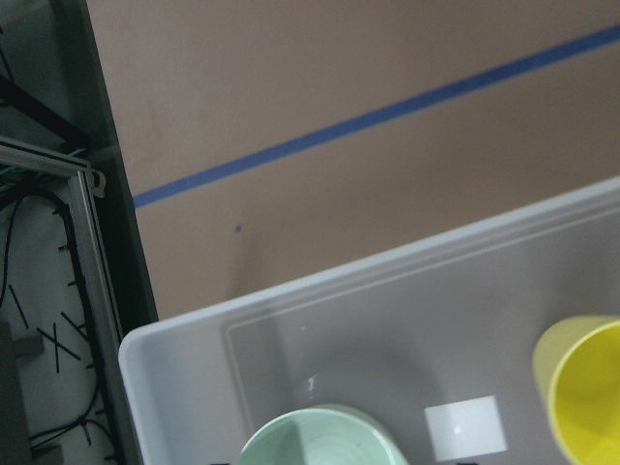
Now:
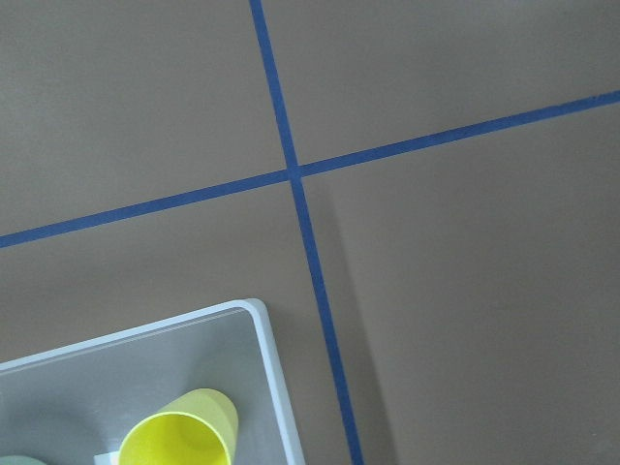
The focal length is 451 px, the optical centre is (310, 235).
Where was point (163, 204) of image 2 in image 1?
[497, 81]
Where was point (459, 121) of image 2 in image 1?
out of view
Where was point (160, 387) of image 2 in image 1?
[511, 316]
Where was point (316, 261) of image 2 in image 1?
out of view
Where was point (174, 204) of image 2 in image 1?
[513, 79]
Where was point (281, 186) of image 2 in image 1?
out of view
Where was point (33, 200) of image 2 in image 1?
[331, 96]
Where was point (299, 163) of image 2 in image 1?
out of view
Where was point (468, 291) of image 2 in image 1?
out of view
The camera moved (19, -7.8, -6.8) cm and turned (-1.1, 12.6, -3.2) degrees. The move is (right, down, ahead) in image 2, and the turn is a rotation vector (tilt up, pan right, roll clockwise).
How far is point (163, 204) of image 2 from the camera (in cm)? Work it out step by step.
Same point in image 1: (497, 81)
Lens distortion: small
Without the rotation = (497, 81) rotated by (1.1, -12.6, 3.2) degrees = (398, 89)
Parallax in x = 398 - 163 = 235 px
Pixels from centre = 398 - 310 = 88 px
Depth = (focal length * move right - pixels from centre * move ahead) / parallax = (451 * 19 - 88 * (-6.8)) / 235 = (8569 - (-598.4)) / 235 = 9167.4 / 235 = 39.0 cm
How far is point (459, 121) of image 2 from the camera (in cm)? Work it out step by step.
Same point in image 1: out of view, so can't triangulate
Estimated depth: about 38.8 cm
